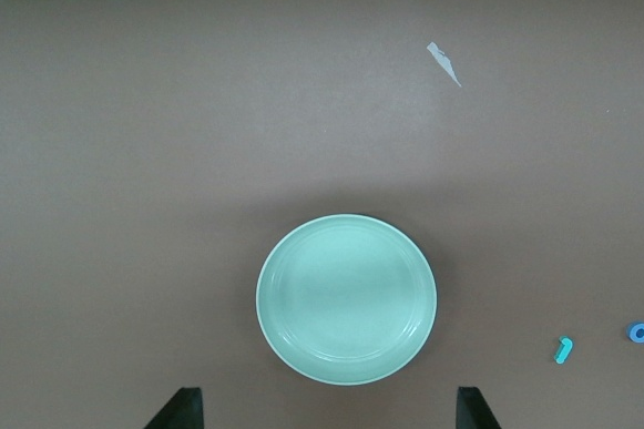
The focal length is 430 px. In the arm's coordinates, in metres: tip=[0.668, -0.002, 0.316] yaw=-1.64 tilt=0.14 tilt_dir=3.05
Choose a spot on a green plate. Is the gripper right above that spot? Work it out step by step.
Green plate: at (346, 290)
Where the gripper would land: (349, 226)
Offset right in the image ≈ -0.005 m
Offset up in the image ≈ -0.076 m
Image right, in the arm's axes = (cos(yaw), sin(yaw)) = (cos(-1.64), sin(-1.64)) = (-0.069, -0.998)
Image up, in the arm's axes = (-sin(yaw), cos(yaw)) = (0.998, -0.069)
Move = offset right × image right + offset up × image up = -0.005 × (-0.069, -0.998) + (-0.076) × (0.998, -0.069) = (-0.076, 0.010) m
Goal = tip + move = (0.668, -0.002) + (-0.076, 0.010) = (0.592, 0.008) m
Distance to move = √((-0.076)² + 0.010²) = 0.077 m
Lined up (within 0.02 m)? 0.077 ≥ 0.02, so no
